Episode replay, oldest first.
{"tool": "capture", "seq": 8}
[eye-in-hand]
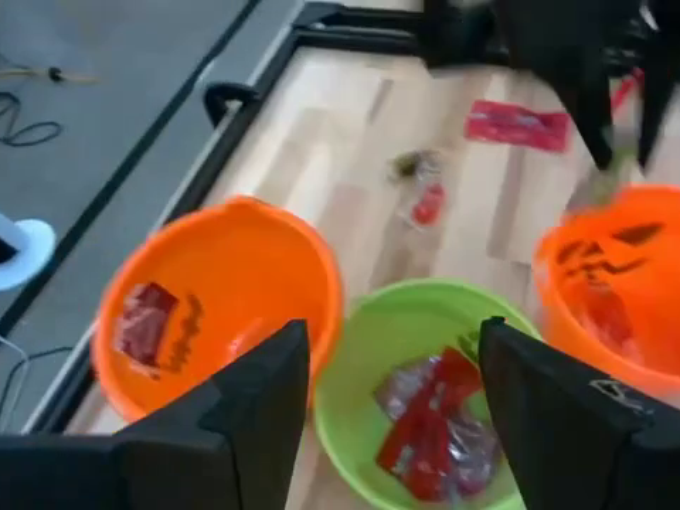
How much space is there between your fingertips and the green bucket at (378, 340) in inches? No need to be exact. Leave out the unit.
10
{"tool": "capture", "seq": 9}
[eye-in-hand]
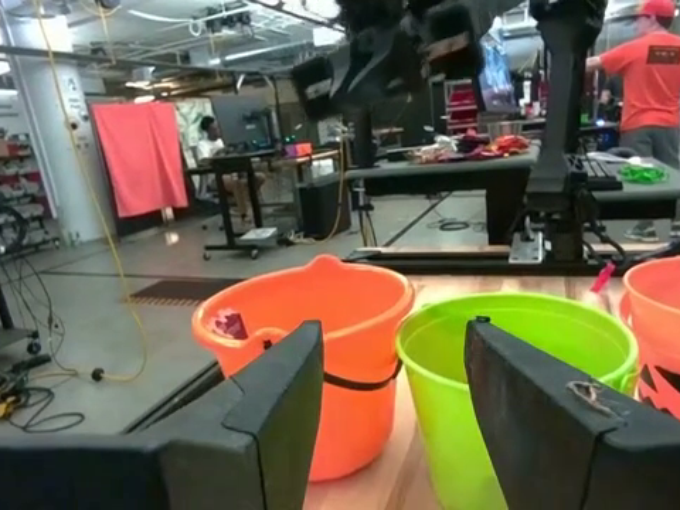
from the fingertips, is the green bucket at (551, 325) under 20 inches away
Yes
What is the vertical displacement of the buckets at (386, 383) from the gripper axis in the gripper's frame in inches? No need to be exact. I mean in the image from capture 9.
5 down
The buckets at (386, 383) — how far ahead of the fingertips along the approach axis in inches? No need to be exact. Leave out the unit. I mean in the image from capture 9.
7
